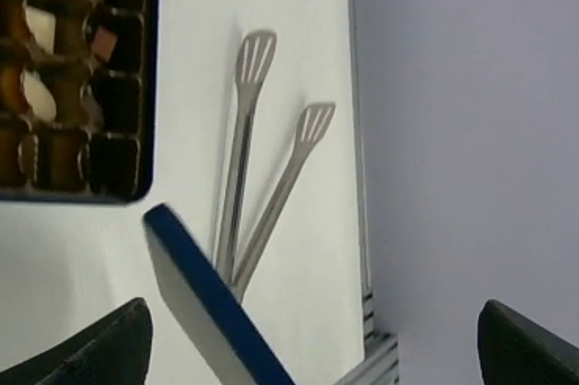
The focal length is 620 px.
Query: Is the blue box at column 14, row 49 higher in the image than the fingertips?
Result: yes
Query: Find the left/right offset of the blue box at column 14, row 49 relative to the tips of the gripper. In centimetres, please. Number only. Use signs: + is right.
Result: -17.8
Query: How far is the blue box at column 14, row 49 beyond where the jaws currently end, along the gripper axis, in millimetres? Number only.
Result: 233
